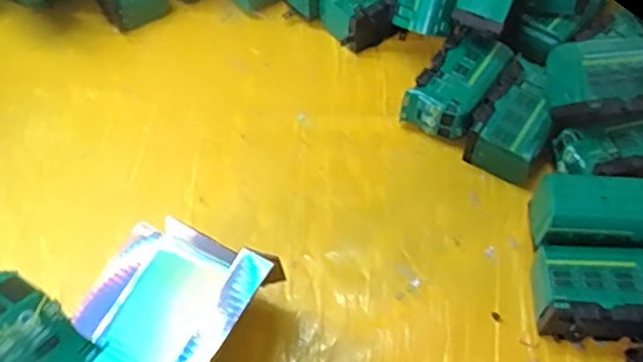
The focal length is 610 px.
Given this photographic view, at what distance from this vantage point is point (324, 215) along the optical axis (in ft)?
1.491

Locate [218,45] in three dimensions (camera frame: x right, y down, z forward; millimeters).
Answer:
(-93, -122, 551)

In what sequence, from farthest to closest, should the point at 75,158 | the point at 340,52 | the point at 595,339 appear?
the point at 340,52 → the point at 75,158 → the point at 595,339

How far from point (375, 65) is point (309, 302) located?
23.0cm

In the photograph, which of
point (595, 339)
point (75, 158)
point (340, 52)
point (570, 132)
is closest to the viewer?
point (595, 339)

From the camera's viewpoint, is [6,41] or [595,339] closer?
[595,339]

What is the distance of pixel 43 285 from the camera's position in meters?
0.423

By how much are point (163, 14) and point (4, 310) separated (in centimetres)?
41.0

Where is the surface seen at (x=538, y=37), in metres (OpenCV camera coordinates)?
(0.184, -0.121, 0.507)

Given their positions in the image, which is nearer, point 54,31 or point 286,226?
point 286,226

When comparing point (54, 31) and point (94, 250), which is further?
point (54, 31)

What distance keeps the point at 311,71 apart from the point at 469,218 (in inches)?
7.59

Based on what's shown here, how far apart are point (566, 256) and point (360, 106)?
208 mm

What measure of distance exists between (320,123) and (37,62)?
261 mm

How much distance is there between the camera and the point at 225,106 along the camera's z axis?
1.681ft

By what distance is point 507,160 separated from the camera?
17.52 inches

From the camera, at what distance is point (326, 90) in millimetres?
522

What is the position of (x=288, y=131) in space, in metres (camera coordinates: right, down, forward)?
(-0.027, -0.041, 0.498)

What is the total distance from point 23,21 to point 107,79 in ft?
0.390

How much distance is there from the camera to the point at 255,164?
0.482m

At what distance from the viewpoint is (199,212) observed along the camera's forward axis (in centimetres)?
45.7

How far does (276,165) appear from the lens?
48.1 cm

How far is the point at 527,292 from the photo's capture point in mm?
412
